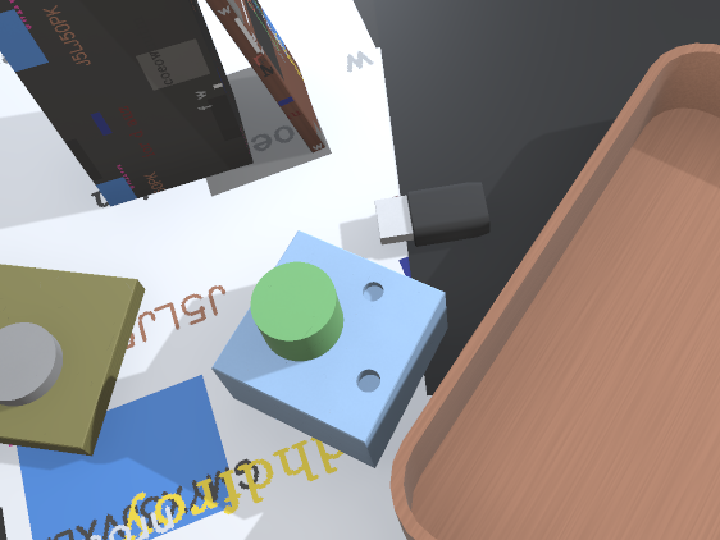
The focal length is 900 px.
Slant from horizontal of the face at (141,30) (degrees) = 90
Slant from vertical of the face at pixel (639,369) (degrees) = 90
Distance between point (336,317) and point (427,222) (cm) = 8
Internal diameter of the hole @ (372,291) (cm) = 1
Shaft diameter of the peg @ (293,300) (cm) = 3
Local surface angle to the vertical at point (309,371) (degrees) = 90
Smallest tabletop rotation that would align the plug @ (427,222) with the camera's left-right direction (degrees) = 7
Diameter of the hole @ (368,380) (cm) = 1
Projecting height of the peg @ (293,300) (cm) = 2
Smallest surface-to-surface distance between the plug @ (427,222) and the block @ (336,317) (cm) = 2
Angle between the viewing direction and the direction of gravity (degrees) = 27
